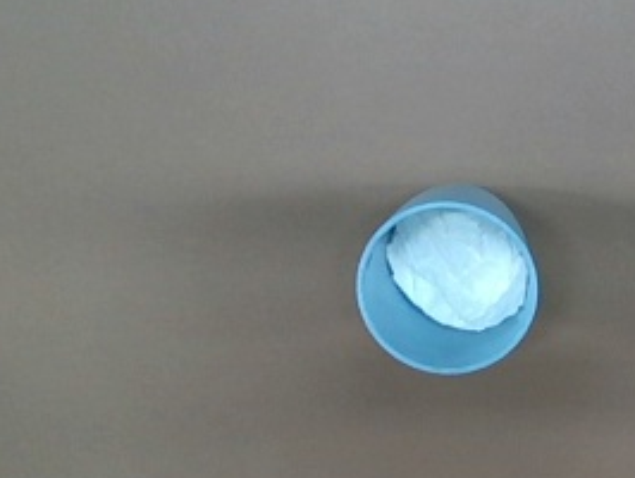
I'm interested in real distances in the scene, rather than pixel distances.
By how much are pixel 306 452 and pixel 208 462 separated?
0.192ft

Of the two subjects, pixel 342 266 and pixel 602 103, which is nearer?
pixel 602 103

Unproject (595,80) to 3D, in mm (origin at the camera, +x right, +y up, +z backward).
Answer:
(143, 83, -463)

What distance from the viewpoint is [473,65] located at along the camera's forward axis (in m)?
0.475

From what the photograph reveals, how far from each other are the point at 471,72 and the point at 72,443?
317 mm

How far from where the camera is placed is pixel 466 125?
1.583 feet

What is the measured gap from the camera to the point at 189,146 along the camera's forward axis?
1.691 ft

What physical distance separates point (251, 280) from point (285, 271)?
0.020 m

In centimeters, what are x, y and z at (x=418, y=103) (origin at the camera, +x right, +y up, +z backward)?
(5.4, 7.1, -48.5)

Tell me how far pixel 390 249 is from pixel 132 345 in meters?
0.177

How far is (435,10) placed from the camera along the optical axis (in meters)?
0.472

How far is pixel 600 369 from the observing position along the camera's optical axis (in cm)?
50.1

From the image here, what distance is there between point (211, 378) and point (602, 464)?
23.0 cm

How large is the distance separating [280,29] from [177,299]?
0.527 ft

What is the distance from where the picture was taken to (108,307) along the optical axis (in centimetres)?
54.8

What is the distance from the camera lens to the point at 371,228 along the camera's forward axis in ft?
1.663

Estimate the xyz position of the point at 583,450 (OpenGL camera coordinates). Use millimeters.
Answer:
(152, -122, -514)

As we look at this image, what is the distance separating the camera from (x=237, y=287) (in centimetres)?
53.1

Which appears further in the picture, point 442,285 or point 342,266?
point 342,266

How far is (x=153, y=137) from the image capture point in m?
0.518
